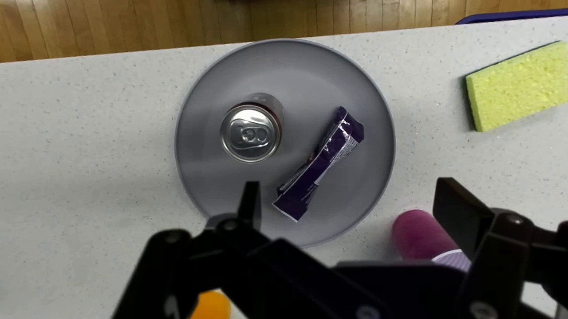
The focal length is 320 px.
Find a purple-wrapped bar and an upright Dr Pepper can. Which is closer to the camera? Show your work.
Purple-wrapped bar: pixel (319, 163), depth ≈ 37.3 cm
Upright Dr Pepper can: pixel (251, 132), depth ≈ 29.0 cm
Depths: 29.0 < 37.3
Answer: upright Dr Pepper can
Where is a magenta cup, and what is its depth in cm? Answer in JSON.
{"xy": [419, 235], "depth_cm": 37.1}
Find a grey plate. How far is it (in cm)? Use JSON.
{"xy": [355, 191], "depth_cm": 41.6}
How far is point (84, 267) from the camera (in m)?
0.459
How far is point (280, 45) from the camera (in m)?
0.359
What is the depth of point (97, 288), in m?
0.470
